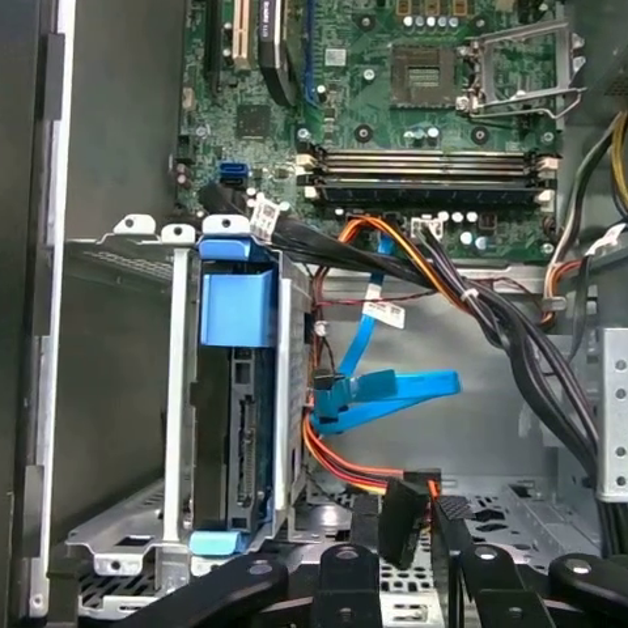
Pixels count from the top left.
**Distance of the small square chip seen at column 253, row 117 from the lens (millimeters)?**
about 335 millimeters

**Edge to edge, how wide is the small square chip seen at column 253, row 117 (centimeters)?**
about 2.1 centimeters

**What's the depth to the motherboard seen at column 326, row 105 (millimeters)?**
about 336 millimeters

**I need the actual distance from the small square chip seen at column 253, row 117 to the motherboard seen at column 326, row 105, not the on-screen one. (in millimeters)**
about 48 millimeters

